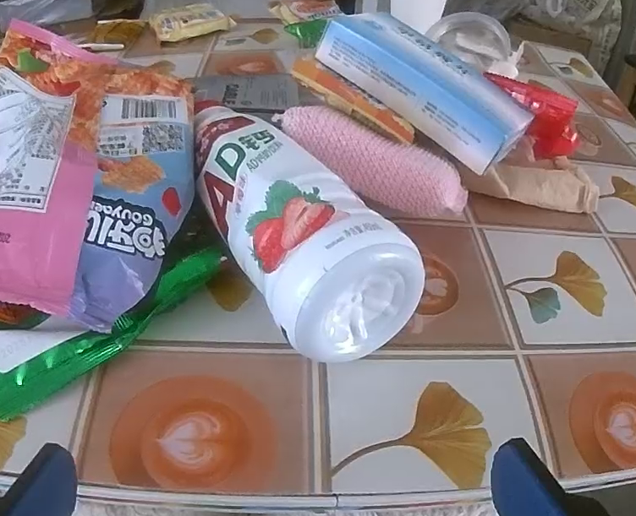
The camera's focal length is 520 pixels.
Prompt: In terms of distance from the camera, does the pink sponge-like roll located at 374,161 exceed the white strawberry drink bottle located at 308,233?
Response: yep

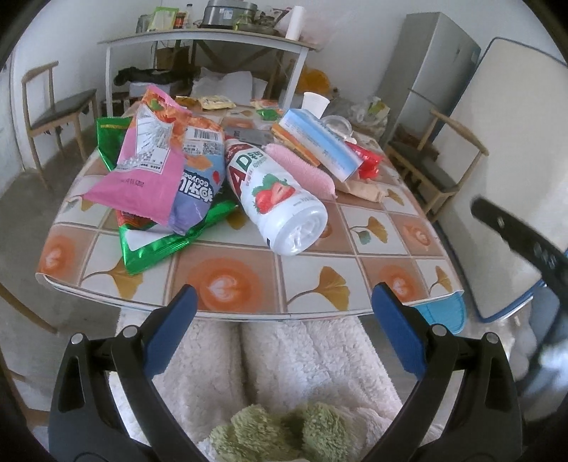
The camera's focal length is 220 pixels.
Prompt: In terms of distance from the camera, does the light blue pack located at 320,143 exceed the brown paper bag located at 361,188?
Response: nope

